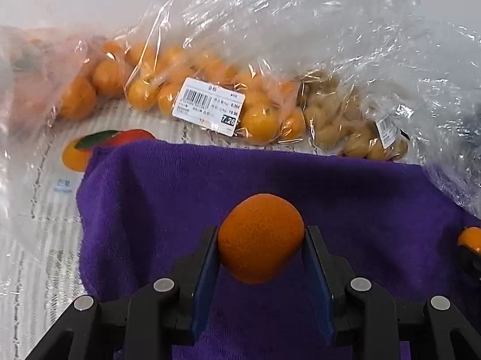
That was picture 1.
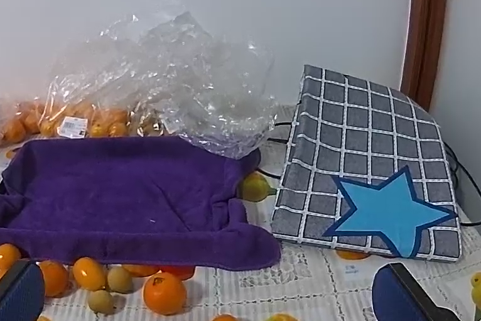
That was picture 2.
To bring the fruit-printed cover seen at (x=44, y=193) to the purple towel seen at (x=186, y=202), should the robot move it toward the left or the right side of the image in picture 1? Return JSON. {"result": "right"}
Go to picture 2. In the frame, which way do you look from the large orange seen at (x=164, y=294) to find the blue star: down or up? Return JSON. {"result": "up"}
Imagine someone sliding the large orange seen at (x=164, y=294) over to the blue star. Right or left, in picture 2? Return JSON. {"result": "right"}
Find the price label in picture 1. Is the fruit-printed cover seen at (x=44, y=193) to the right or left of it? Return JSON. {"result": "left"}
